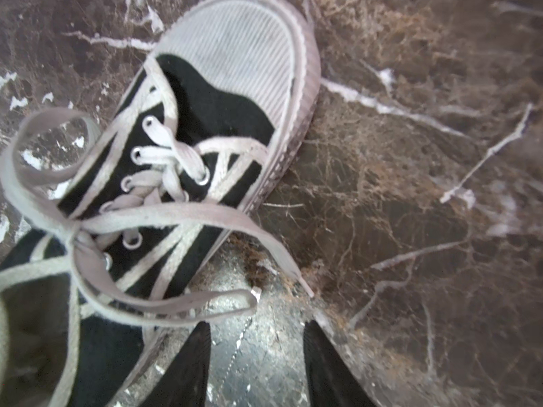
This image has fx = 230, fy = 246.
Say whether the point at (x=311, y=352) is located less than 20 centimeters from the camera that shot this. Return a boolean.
true
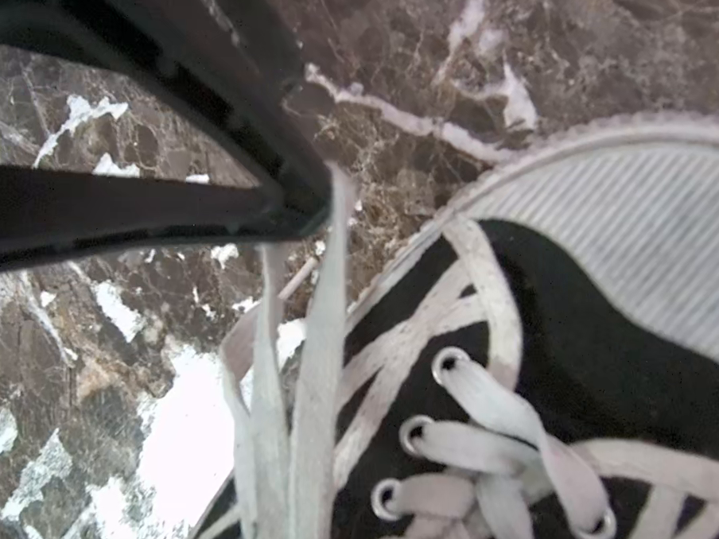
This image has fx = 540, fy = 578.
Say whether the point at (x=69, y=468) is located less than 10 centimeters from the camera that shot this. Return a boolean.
false
